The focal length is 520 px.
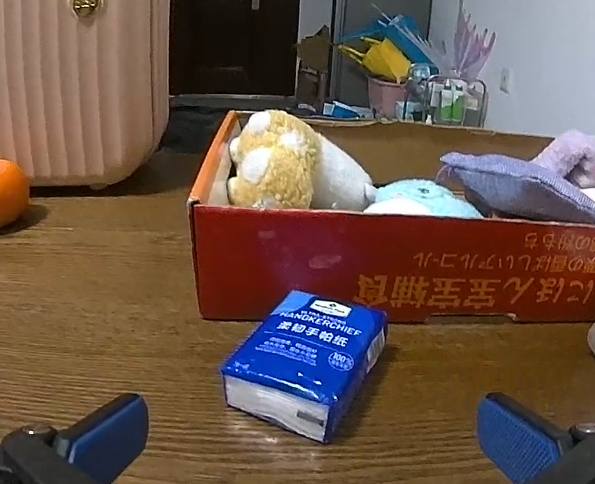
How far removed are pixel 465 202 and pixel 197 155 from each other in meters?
0.309

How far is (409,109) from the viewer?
224.0cm

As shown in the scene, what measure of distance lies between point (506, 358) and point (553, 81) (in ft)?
4.608

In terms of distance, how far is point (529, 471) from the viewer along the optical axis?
0.101 meters

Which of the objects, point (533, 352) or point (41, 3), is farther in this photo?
point (41, 3)

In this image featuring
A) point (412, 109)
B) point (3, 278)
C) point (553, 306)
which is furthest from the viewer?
point (412, 109)

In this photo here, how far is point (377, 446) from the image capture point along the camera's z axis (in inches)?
8.32

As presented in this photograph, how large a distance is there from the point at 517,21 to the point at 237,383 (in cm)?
182.4

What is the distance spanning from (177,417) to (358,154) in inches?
12.72

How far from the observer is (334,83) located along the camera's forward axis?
9.735 feet

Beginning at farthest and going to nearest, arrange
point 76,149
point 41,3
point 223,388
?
1. point 76,149
2. point 41,3
3. point 223,388

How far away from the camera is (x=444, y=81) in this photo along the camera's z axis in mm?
1843

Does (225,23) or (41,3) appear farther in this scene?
(225,23)

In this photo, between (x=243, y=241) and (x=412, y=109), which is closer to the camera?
(x=243, y=241)

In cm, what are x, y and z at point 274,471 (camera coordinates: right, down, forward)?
(-1.0, 9.4, 19.8)

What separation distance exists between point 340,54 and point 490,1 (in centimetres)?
109.1

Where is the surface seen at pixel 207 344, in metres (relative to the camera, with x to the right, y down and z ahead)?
(-0.049, 0.054, 0.271)

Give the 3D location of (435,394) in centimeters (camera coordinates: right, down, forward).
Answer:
(6.8, 7.5, 24.2)

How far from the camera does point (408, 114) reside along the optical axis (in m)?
2.249

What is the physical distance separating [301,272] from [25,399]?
0.159m

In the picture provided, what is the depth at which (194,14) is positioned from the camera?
4.347m

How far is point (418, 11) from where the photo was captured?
8.992 feet

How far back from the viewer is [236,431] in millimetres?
217
